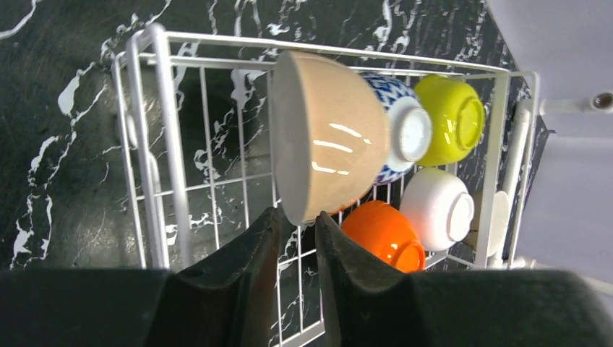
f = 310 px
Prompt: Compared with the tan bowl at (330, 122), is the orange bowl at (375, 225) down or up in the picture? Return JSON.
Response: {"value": "down"}

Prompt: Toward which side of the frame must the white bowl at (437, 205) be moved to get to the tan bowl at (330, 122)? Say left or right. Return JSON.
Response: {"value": "left"}

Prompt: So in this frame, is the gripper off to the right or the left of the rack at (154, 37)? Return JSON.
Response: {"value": "right"}

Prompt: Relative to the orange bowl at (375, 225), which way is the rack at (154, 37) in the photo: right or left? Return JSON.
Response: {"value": "left"}

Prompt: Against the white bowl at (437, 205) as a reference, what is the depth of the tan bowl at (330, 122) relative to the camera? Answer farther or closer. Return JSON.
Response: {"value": "closer"}

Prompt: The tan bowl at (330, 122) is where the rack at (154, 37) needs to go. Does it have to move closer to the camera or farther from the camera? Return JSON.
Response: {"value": "farther"}

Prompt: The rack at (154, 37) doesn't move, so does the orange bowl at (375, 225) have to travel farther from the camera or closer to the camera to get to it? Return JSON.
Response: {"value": "closer"}

